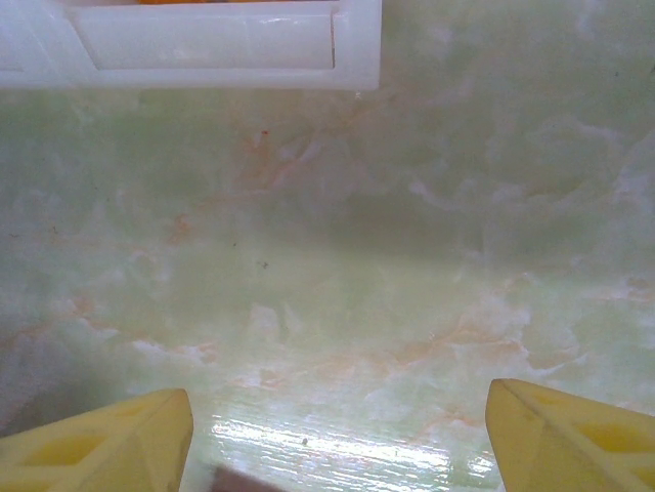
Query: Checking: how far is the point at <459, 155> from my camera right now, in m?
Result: 0.162 metres
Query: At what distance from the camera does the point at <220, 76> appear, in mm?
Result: 143 millimetres
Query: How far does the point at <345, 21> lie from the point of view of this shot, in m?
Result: 0.124 metres
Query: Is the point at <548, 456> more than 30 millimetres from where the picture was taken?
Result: yes
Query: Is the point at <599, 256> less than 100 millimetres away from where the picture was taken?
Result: no
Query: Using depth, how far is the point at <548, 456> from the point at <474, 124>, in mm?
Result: 128 millimetres
